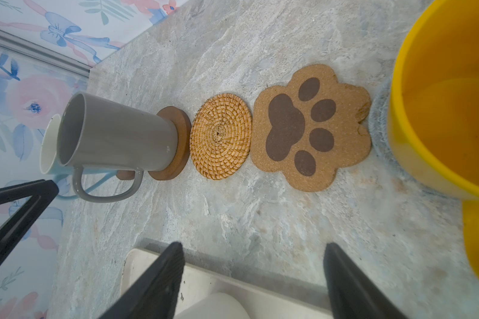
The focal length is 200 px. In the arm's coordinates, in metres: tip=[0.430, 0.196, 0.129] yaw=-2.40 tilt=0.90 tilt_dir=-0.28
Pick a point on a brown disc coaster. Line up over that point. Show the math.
Brown disc coaster: at (223, 121)
Where the gripper would land: (318, 225)
Gap right in the image ≈ -0.111 m
Gap up in the image ≈ 0.114 m
Image right, in the arm's axes = (cos(yaw), sin(yaw)) = (cos(-2.40), sin(-2.40)) = (-0.737, -0.675)
Image up, in the arm's axes = (-sin(yaw), cos(yaw)) = (0.675, -0.737)
Move = gap right × image right + gap up × image up = -0.111 × (-0.737, -0.675) + 0.114 × (0.675, -0.737) = (0.159, -0.009) m
Target = tip + move = (0.430, 0.196) + (0.159, -0.009) = (0.589, 0.187) m
Distance to move = √(0.159² + (-0.009)²) = 0.159 m
Lined up before the move (within 0.02 m)? 0.159 ≥ 0.02, so no
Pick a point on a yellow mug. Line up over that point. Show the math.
Yellow mug: at (472, 116)
Where the gripper would land: (318, 225)
Gap right in the image ≈ 0.111 m
Gap up in the image ≈ 0.071 m
Image right, in the arm's axes = (cos(yaw), sin(yaw)) = (cos(-2.40), sin(-2.40)) = (-0.737, -0.675)
Image up, in the arm's axes = (-sin(yaw), cos(yaw)) = (0.675, -0.737)
Move = gap right × image right + gap up × image up = 0.111 × (-0.737, -0.675) + 0.071 × (0.675, -0.737) = (-0.034, -0.127) m
Target = tip + move = (0.430, 0.196) + (-0.034, -0.127) = (0.396, 0.069) m
Distance to move = √((-0.034)² + (-0.127)²) = 0.131 m
Lined up before the move (within 0.02 m)? 0.131 ≥ 0.02, so no
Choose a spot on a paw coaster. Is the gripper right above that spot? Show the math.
Paw coaster: at (309, 136)
Where the gripper would land: (318, 225)
Gap right in the image ≈ 0.001 m
Gap up in the image ≈ 0.076 m
Image right, in the arm's axes = (cos(yaw), sin(yaw)) = (cos(-2.40), sin(-2.40)) = (-0.737, -0.675)
Image up, in the arm's axes = (-sin(yaw), cos(yaw)) = (0.675, -0.737)
Move = gap right × image right + gap up × image up = 0.001 × (-0.737, -0.675) + 0.076 × (0.675, -0.737) = (0.051, -0.057) m
Target = tip + move = (0.430, 0.196) + (0.051, -0.057) = (0.481, 0.139) m
Distance to move = √(0.051² + (-0.057)²) = 0.076 m
Lined up (within 0.02 m)? 0.076 ≥ 0.02, so no
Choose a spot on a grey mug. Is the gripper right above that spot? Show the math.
Grey mug: at (112, 136)
Where the gripper would land: (318, 225)
Gap right in the image ≈ -0.191 m
Gap up in the image ≈ 0.087 m
Image right, in the arm's axes = (cos(yaw), sin(yaw)) = (cos(-2.40), sin(-2.40)) = (-0.737, -0.675)
Image up, in the arm's axes = (-sin(yaw), cos(yaw)) = (0.675, -0.737)
Move = gap right × image right + gap up × image up = -0.191 × (-0.737, -0.675) + 0.087 × (0.675, -0.737) = (0.199, 0.065) m
Target = tip + move = (0.430, 0.196) + (0.199, 0.065) = (0.629, 0.261) m
Distance to move = √(0.199² + 0.065²) = 0.209 m
Lined up (within 0.02 m)? 0.209 ≥ 0.02, so no
